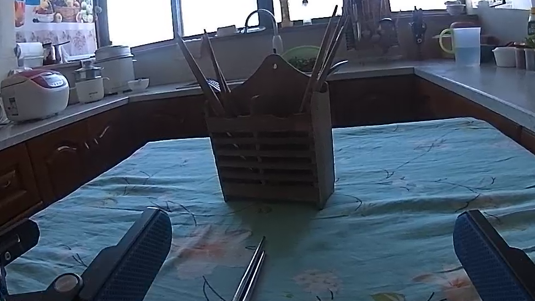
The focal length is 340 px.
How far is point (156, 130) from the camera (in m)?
1.622
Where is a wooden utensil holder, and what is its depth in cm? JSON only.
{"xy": [268, 157], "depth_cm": 38.8}
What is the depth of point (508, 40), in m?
1.535
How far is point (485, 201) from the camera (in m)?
0.328
